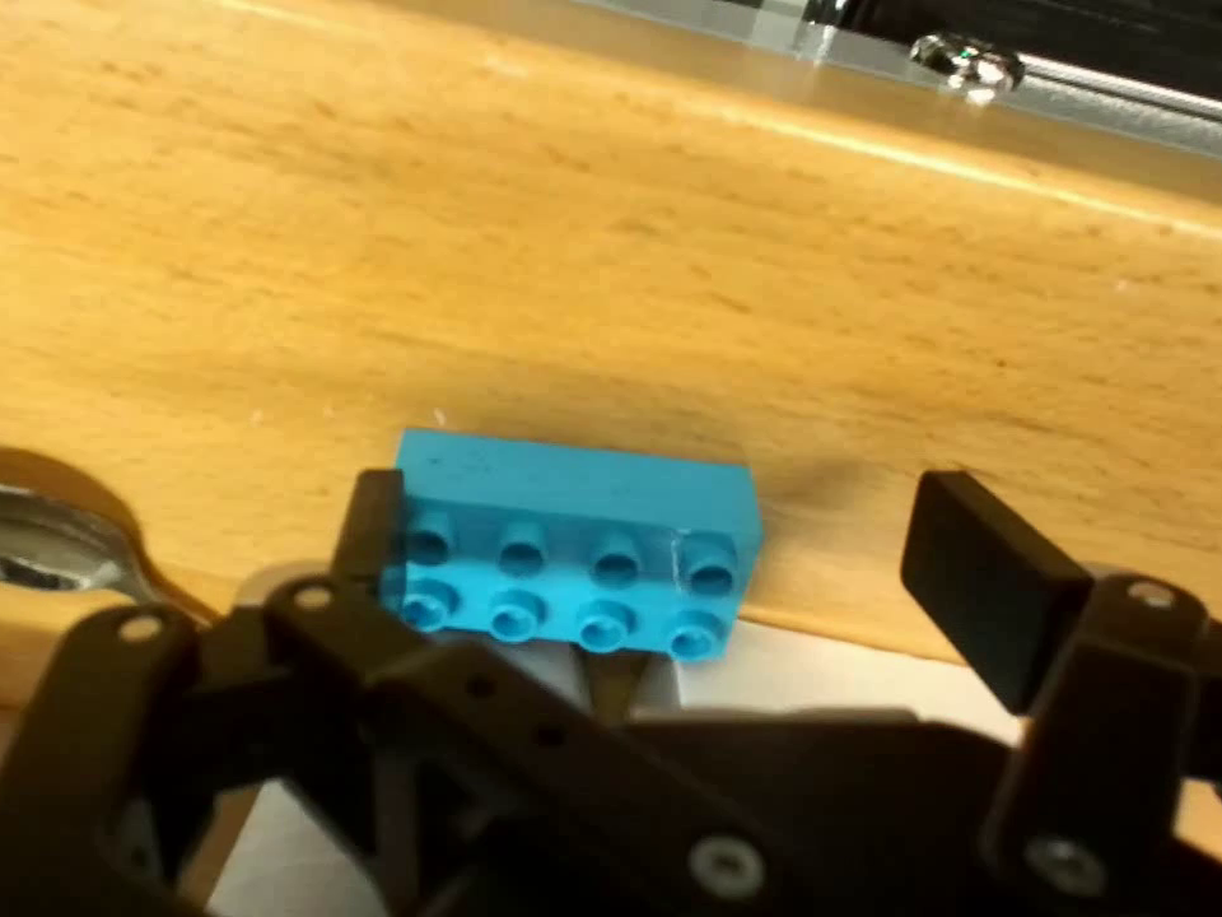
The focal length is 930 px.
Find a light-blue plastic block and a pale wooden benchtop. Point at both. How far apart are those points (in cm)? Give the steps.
Light-blue plastic block: pixel (577, 535), depth ≈ 15.5 cm
Pale wooden benchtop: pixel (500, 282), depth ≈ 14.9 cm
Gap in the image plane ≈ 4.3 cm
Depth gap = 15.5 - 14.9 = 0.6 cm
Distance = √(gap in the image plane² + depth gap²) = √(4.3² + 0.6²) = 4.3 cm
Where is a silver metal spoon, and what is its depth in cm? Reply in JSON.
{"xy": [10, 522], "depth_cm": 17.6}
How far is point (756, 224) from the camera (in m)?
0.140
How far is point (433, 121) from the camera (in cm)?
13.5
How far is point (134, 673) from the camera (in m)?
0.098
